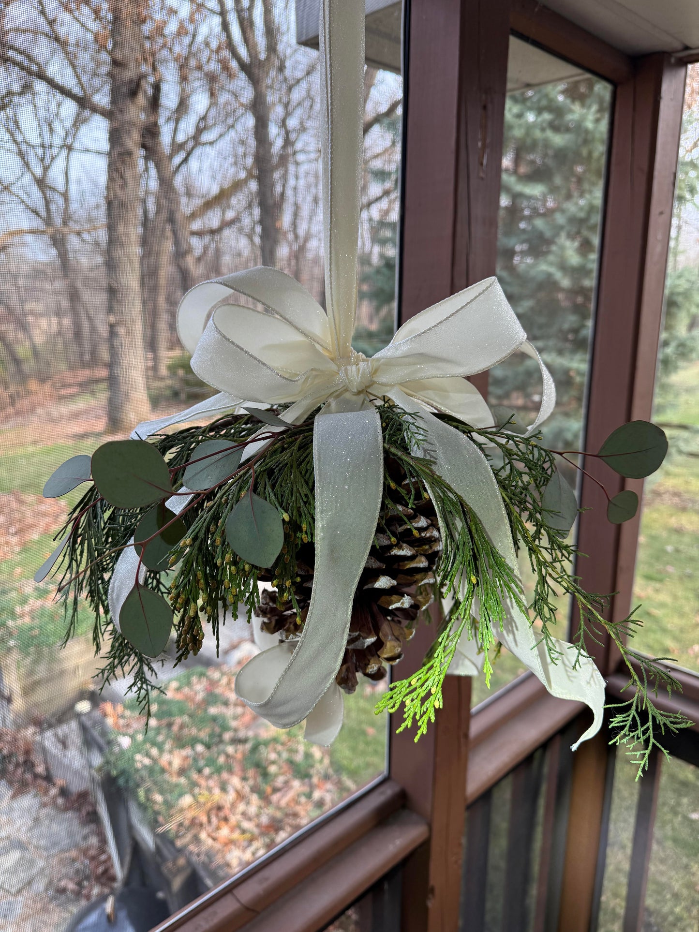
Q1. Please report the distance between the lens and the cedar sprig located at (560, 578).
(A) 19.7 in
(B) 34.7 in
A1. (A) 19.7 in

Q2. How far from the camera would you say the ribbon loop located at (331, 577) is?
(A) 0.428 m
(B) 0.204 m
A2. (A) 0.428 m

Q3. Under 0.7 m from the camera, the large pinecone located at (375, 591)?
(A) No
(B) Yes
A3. (B) Yes

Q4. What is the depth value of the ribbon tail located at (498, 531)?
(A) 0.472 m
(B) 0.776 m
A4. (A) 0.472 m

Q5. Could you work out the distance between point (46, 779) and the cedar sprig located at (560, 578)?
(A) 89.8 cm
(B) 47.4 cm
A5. (B) 47.4 cm

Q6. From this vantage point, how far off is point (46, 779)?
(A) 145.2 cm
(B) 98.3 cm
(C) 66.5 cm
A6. (C) 66.5 cm

